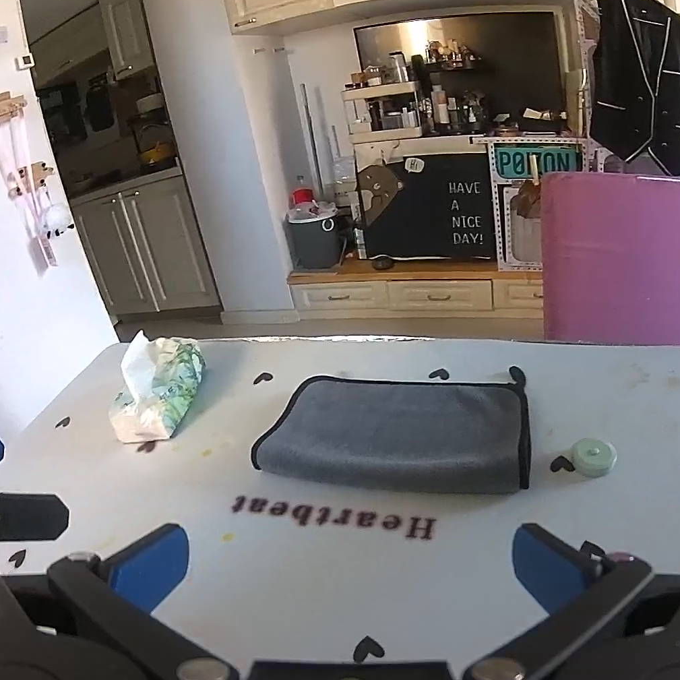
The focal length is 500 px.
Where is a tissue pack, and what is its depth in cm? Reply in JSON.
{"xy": [162, 372], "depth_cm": 68.5}
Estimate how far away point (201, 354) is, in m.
0.847
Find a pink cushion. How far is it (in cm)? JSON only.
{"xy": [633, 251], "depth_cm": 164.3}
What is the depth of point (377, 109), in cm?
197.0
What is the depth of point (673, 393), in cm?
55.7
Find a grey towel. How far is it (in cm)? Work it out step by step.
Location: (349, 433)
Endpoints: (256, 442), (528, 430)
Size in the image = √((528 - 256)² + (442 - 430)²) = 272 px
Actual size ≈ 30.6 cm
Depth = focal length × actual size / size in the image = 500 × 30.6 / 272 = 56.2 cm
